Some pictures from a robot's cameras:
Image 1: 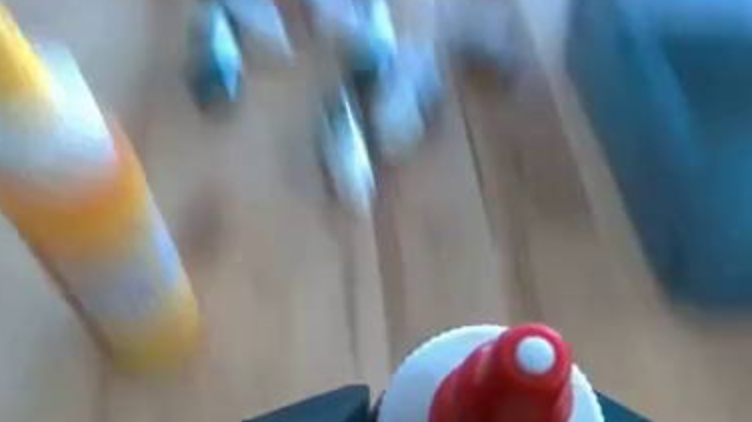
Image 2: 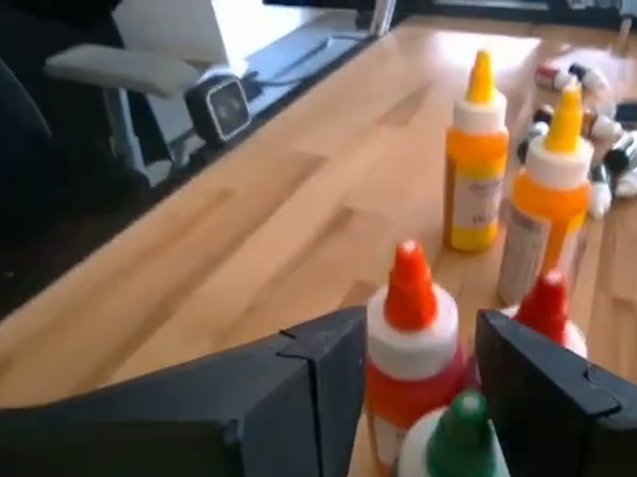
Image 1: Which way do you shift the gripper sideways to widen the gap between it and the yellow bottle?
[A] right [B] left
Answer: A
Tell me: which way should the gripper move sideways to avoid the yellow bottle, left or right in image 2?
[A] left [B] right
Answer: A
